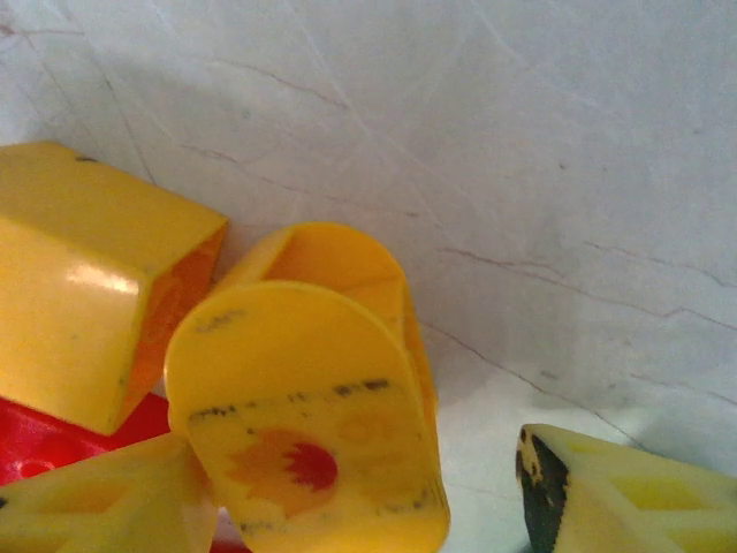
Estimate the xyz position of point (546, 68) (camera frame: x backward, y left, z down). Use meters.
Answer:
(-0.077, -0.031, -0.036)

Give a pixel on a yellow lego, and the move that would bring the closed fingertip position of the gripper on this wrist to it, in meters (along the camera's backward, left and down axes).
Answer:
[312,381], offset (0.028, 0.009, -0.020)

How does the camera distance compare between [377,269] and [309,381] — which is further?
[377,269]

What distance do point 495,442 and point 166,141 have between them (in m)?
0.099

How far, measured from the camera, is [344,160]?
0.279 ft

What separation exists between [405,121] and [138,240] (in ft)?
0.165

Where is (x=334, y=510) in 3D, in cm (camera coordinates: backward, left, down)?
(-7.4, 0.5, 3.8)

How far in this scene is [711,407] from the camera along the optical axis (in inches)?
3.95

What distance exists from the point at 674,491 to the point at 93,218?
100mm

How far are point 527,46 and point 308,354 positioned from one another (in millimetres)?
62

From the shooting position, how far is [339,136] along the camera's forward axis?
0.274 ft

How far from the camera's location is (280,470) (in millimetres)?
71

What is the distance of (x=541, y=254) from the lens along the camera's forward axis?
0.293 ft

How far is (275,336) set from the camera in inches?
2.46

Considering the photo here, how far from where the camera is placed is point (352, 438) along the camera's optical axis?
0.221 feet

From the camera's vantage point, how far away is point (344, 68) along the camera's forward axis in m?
0.079

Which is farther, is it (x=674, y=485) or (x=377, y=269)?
(x=377, y=269)
